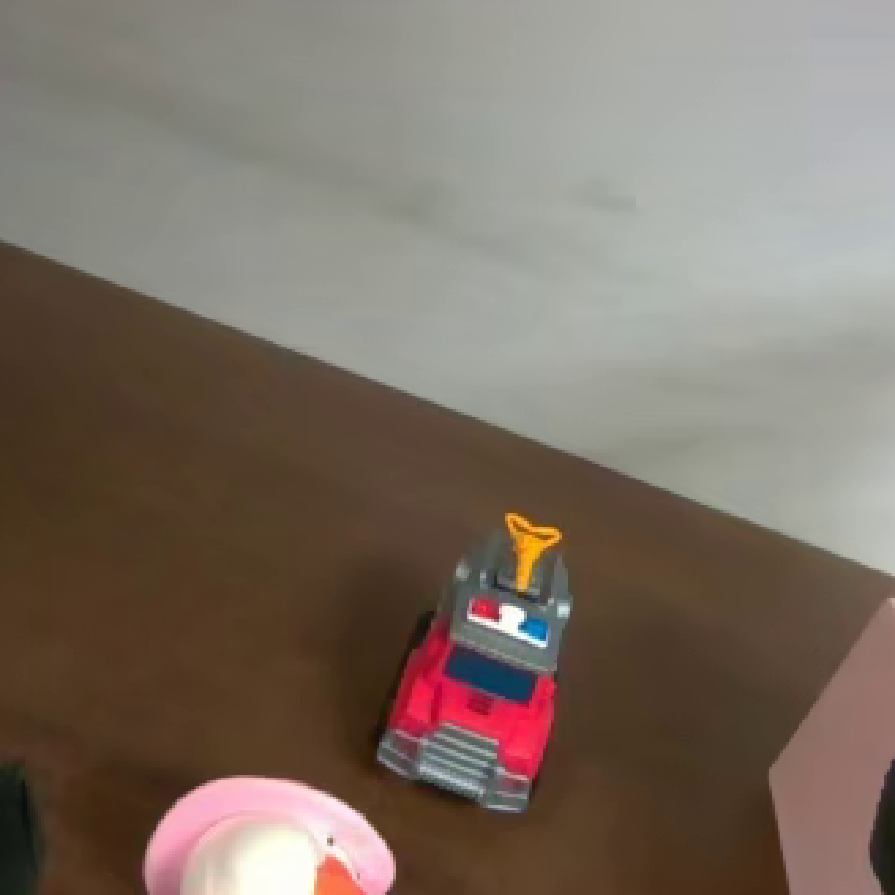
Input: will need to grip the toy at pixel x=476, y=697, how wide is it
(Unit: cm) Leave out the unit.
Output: 5.3
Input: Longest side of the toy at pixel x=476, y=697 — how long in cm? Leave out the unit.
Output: 10.7
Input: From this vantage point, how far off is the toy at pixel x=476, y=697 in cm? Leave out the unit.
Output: 31.2
